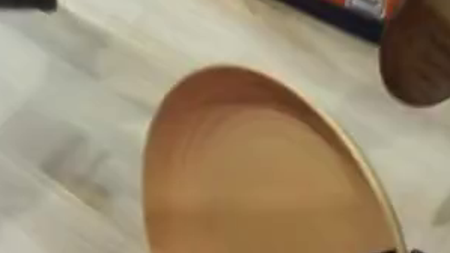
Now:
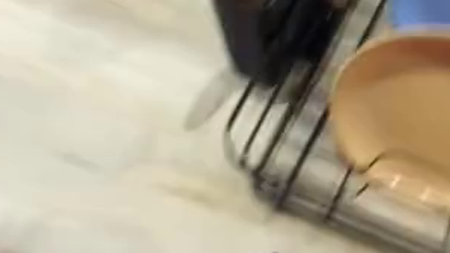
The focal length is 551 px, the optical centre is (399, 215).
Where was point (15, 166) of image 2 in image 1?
hidden
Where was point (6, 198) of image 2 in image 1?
out of view
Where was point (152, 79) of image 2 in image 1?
[415, 168]
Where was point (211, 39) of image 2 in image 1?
out of view
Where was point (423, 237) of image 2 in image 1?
out of view
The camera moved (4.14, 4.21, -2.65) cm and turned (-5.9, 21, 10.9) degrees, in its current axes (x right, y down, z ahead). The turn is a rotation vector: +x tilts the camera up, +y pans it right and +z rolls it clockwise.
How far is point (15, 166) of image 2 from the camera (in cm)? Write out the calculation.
In image 1: hidden, so can't triangulate
Depth ≈ 41.5 cm
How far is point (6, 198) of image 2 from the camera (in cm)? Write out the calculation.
In image 1: out of view, so can't triangulate
Depth ≈ 40.6 cm
